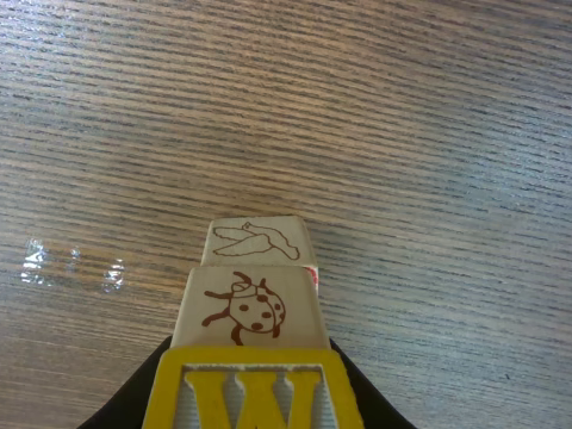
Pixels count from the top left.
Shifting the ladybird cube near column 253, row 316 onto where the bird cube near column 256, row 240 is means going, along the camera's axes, 0.001m to the right, 0.013m up and 0.031m forward.
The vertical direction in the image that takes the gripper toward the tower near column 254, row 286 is up.
